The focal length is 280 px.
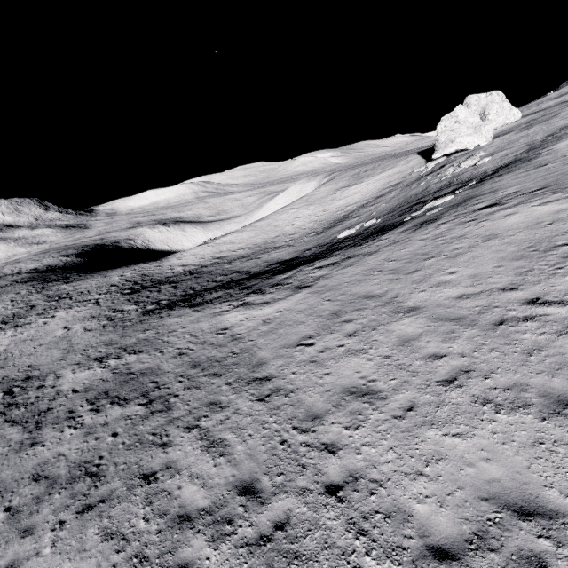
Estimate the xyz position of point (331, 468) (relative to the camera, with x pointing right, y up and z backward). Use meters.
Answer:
(1.16, -4.51, -6.96)

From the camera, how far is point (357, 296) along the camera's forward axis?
551 inches

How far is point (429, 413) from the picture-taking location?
7.22 metres

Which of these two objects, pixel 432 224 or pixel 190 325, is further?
pixel 190 325

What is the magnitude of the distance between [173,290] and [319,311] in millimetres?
24160

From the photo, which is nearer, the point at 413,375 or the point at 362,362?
the point at 413,375

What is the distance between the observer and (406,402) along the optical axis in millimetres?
7742

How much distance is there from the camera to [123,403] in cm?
1301

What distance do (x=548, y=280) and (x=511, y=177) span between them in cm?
1452

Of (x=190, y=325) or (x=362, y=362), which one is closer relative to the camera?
(x=362, y=362)

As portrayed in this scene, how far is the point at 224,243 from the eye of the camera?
178ft

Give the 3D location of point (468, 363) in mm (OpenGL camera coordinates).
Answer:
(5218, -2251, -8047)

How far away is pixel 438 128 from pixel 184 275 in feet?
138

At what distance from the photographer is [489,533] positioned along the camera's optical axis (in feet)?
16.1

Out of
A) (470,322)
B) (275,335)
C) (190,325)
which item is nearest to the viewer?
(470,322)

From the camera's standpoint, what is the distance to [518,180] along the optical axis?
18625mm

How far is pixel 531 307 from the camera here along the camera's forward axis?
8867 mm

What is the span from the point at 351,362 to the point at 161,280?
3657 cm

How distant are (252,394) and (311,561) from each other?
544cm

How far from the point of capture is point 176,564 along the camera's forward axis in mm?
6289

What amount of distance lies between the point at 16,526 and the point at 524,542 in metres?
13.0

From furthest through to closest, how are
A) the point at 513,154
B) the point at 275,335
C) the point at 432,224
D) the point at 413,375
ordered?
the point at 513,154 → the point at 432,224 → the point at 275,335 → the point at 413,375

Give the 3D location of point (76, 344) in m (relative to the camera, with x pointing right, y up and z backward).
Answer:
(-17.11, -5.02, -23.45)
